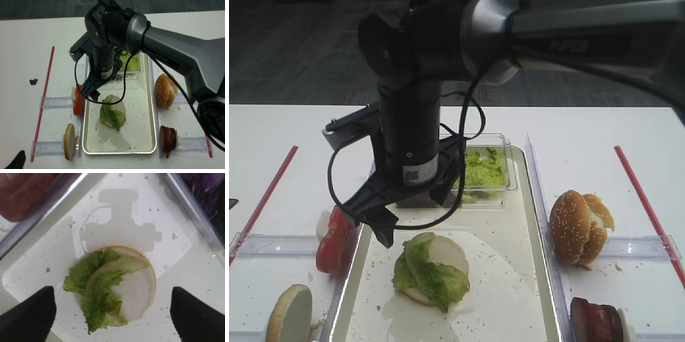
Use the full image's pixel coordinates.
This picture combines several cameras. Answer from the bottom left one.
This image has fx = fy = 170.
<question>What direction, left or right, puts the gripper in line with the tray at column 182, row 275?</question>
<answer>right</answer>
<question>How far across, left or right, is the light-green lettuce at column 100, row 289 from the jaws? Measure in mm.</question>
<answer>left 13 mm</answer>
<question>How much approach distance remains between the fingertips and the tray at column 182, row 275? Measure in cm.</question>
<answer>7.9 cm</answer>
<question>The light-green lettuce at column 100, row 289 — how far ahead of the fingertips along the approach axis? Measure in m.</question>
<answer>0.049 m</answer>
